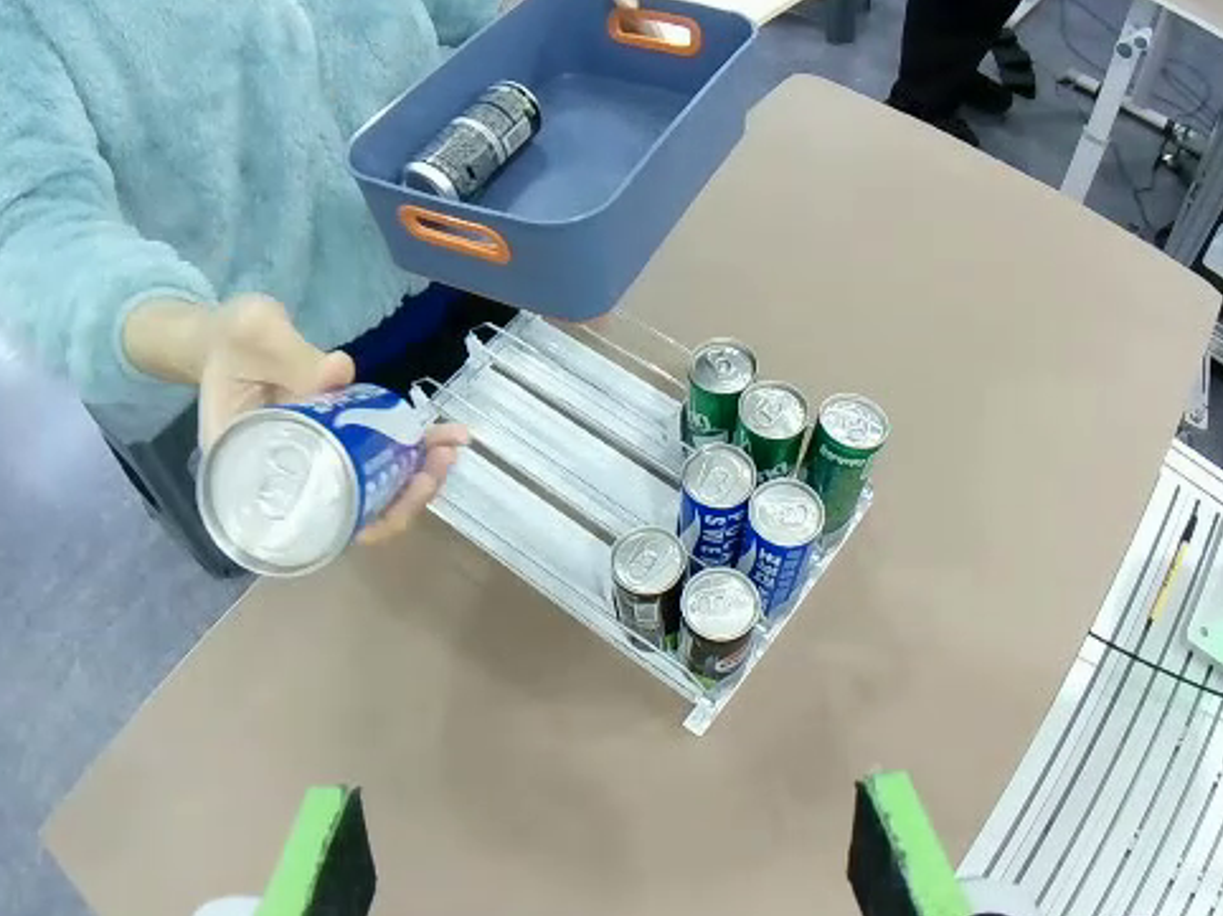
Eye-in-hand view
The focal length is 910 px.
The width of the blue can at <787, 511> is 0.046 m.
